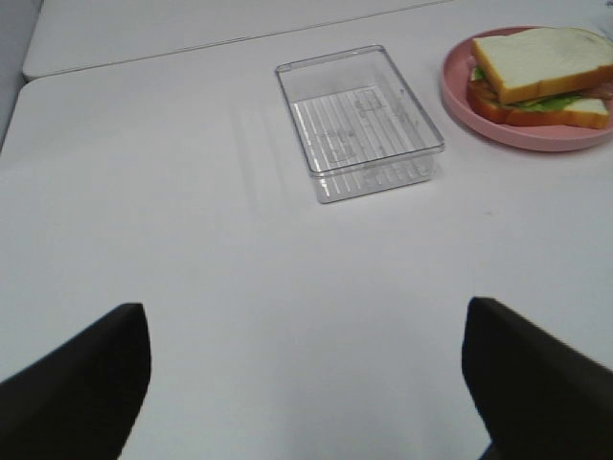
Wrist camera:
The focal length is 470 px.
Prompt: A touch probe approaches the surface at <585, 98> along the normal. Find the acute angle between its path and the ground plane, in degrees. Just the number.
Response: 82

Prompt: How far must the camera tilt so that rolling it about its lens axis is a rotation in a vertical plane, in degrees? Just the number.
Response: 52

